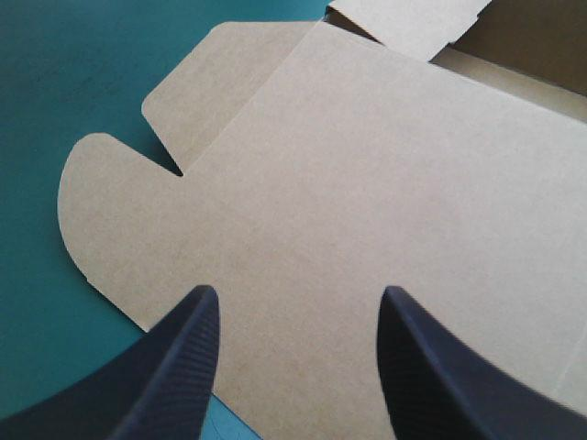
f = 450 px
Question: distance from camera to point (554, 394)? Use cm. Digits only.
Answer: 21.0

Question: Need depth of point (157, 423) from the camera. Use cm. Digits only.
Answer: 7.3

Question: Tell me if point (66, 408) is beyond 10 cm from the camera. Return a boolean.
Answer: False

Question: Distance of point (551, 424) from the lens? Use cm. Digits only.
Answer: 6.3

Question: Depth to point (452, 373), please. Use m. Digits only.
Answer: 0.079

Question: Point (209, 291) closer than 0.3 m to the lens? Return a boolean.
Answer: True

